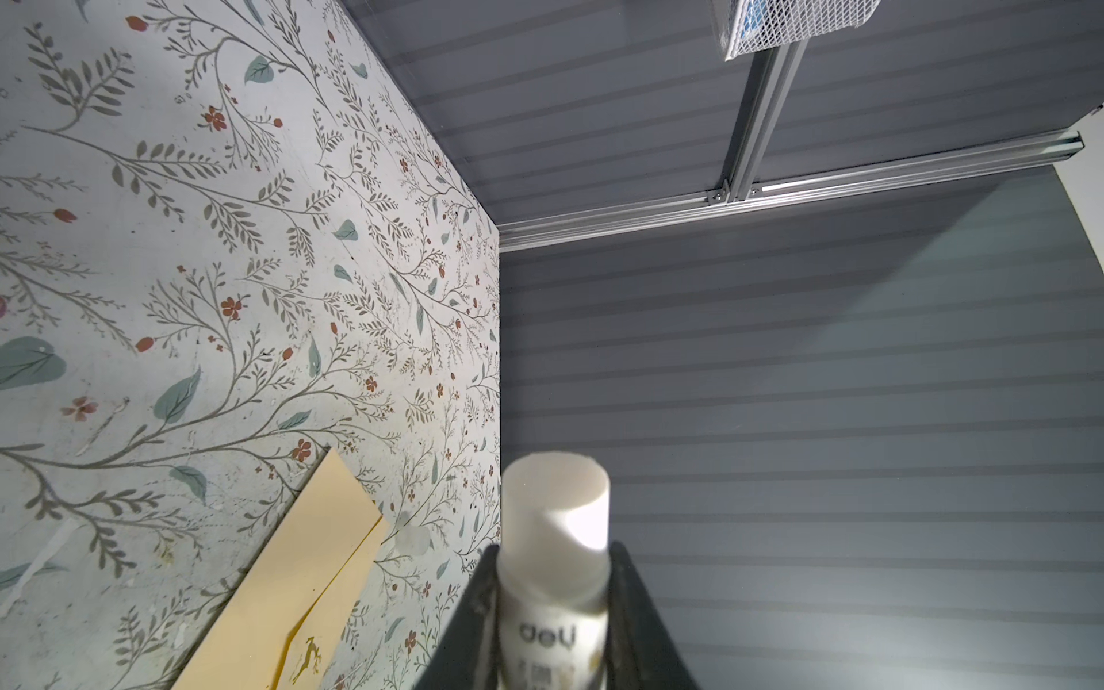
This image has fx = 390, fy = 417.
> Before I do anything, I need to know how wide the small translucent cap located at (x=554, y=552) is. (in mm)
I'd estimate 21mm.
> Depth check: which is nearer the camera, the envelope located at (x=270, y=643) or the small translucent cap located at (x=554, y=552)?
The small translucent cap is nearer the lens.
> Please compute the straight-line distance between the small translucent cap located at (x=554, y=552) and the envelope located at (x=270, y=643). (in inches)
Around 11.5in, point to point.
